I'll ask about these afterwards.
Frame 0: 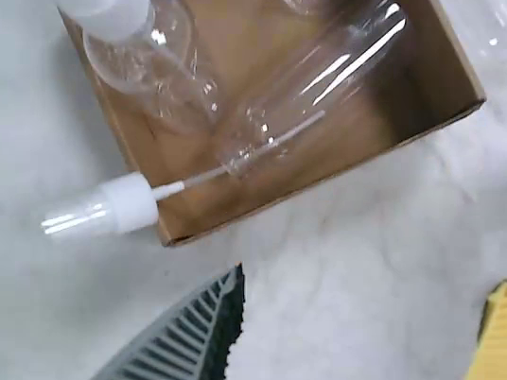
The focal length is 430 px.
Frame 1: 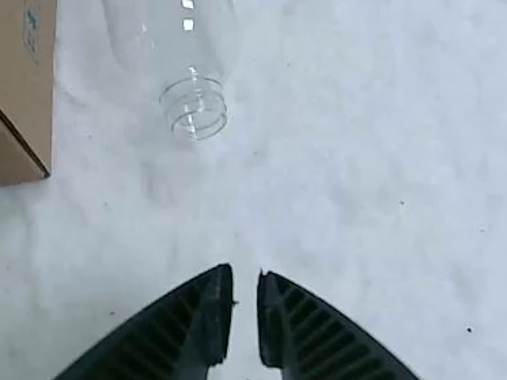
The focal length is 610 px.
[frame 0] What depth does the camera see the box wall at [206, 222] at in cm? ~24.6 centimetres
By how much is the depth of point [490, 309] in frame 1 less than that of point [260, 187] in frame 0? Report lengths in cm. 5.0 centimetres
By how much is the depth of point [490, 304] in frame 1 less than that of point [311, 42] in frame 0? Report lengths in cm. 5.7 centimetres
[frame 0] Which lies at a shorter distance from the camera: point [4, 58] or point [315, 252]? Point [315, 252]
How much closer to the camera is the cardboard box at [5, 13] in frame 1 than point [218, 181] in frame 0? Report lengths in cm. 5.7 centimetres
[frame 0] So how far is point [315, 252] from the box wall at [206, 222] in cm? ~6.5 centimetres
